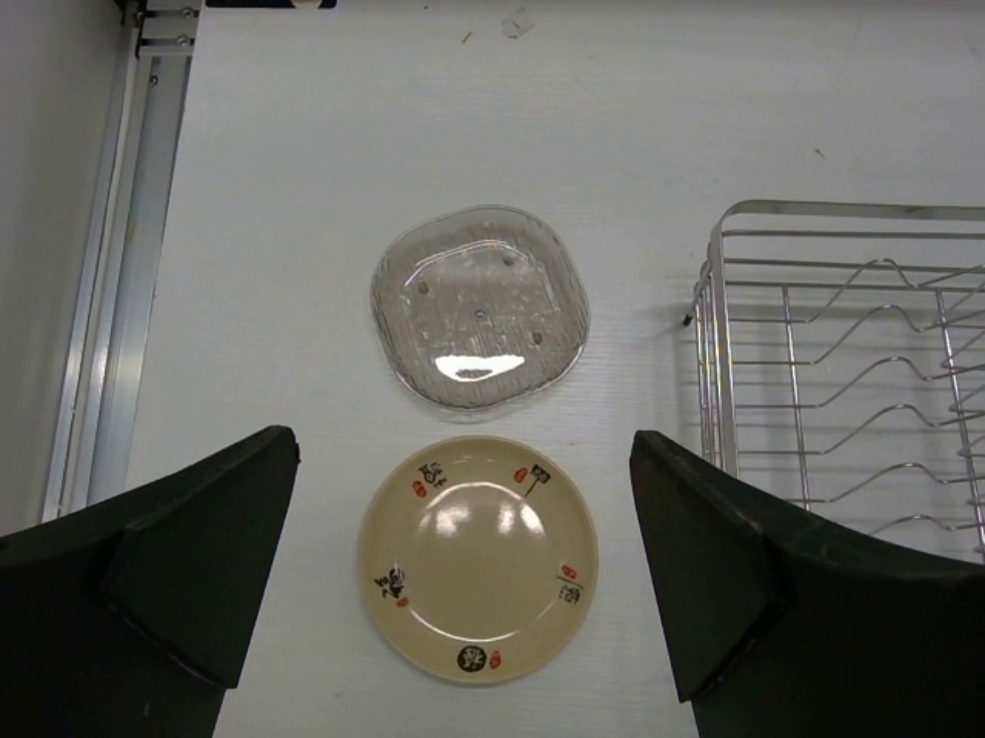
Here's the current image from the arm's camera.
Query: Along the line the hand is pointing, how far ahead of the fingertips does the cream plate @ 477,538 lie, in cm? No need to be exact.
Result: approximately 8 cm
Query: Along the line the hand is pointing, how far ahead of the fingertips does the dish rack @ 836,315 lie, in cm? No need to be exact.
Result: approximately 23 cm
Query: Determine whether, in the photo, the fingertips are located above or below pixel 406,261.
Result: below
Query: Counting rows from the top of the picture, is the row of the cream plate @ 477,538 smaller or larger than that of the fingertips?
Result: larger
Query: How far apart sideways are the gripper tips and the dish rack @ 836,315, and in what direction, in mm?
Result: 264 mm to the right
